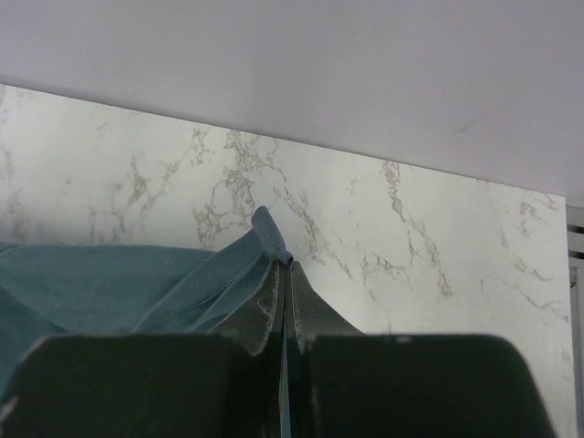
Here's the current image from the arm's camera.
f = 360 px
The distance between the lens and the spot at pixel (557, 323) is 346 mm.
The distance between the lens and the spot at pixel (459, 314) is 342 mm.
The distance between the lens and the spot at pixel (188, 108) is 364 mm.
